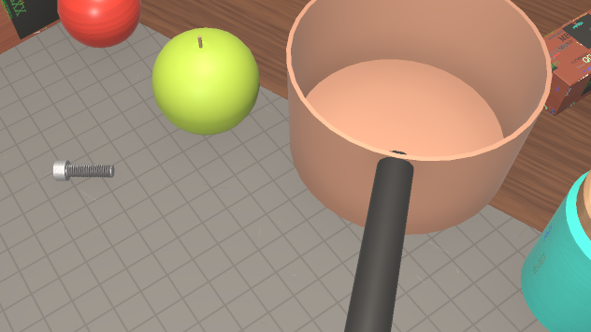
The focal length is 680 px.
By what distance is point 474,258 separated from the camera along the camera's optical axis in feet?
1.556

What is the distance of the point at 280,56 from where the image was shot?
1.892ft

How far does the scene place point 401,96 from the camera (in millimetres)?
548

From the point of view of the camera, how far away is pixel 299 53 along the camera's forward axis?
492 mm

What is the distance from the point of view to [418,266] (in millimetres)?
470

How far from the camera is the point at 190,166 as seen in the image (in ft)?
1.685

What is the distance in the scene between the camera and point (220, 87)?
0.475m

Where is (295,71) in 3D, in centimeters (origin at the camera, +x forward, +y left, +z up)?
(49.2, 0.0, 6.8)

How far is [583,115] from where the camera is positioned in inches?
21.42

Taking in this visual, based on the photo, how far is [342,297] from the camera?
45.7cm

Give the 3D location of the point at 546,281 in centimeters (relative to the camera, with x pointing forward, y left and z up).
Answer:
(41.7, -14.9, -6.8)
